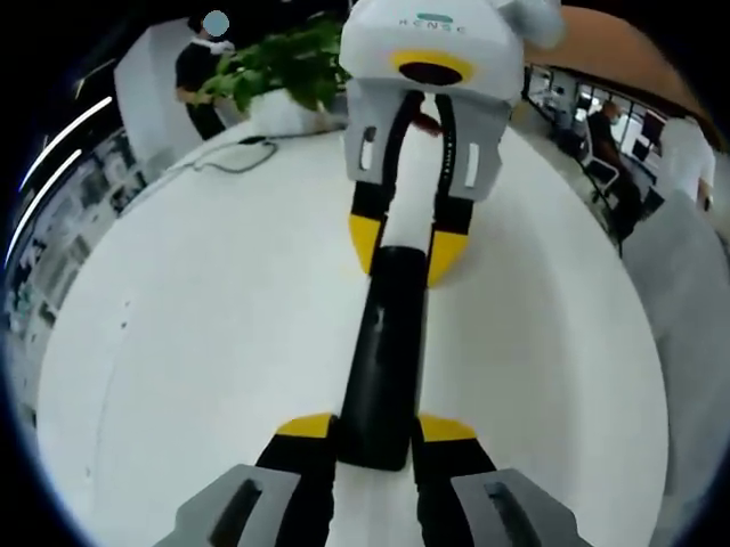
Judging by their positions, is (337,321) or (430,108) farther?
(430,108)

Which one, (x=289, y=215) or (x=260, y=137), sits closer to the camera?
(x=289, y=215)

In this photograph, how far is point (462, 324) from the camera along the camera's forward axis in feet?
0.509

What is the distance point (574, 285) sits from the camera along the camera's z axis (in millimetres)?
171

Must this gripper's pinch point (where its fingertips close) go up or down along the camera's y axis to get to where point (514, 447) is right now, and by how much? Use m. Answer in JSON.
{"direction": "down", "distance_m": 0.039}

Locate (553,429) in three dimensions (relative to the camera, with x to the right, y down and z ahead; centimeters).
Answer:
(11.2, 8.6, 10.6)

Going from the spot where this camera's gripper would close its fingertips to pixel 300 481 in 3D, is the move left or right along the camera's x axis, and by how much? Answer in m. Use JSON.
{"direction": "left", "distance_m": 0.020}

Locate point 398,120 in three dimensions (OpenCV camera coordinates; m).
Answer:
(0.011, -0.091, 0.101)

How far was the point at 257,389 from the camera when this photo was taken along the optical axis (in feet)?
0.432

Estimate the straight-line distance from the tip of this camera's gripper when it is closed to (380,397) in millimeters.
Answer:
16

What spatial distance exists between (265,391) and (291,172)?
0.998ft

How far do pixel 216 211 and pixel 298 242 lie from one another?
0.174 metres

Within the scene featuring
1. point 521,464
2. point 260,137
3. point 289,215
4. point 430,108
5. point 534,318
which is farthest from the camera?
point 430,108

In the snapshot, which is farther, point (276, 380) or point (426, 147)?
point (426, 147)

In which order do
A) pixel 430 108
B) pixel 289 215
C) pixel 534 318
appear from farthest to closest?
pixel 430 108 > pixel 289 215 > pixel 534 318

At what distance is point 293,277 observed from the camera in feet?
0.607

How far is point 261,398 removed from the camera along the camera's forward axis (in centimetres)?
12.8

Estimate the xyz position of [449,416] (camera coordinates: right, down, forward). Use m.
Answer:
(0.041, 0.069, 0.121)

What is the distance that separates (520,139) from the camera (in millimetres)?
444

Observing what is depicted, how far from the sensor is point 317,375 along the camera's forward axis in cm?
13.8

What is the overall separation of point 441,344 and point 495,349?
3.7 cm

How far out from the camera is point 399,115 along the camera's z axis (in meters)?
0.099

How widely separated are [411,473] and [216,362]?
0.147 metres

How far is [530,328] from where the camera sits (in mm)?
150

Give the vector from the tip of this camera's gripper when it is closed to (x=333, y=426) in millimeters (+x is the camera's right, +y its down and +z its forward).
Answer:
(-17, 8, -30)

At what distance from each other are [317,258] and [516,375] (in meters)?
0.174

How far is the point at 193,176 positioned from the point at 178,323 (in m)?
0.460
